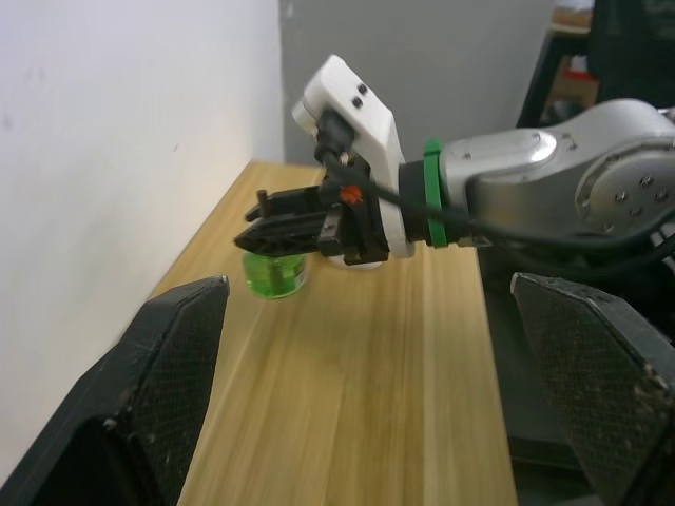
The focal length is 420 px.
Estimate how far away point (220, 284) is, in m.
0.099
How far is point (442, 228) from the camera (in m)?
0.244
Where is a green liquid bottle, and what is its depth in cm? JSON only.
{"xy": [272, 278], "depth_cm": 33.7}
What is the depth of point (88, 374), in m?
0.064
